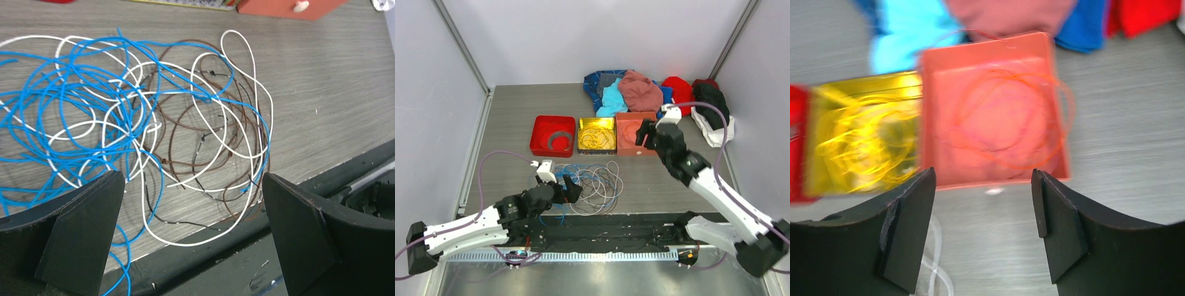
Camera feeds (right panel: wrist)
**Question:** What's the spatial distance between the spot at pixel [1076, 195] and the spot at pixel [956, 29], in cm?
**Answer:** 32.5 centimetres or so.

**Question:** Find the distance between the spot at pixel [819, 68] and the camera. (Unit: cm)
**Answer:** It's 44.1 centimetres away.

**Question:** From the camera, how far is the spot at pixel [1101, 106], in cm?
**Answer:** 34.7 centimetres, roughly.

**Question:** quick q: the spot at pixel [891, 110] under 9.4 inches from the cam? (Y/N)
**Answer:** N

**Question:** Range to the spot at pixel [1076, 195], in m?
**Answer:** It's about 0.100 metres away.

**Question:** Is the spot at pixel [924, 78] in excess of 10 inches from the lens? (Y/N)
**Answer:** Y

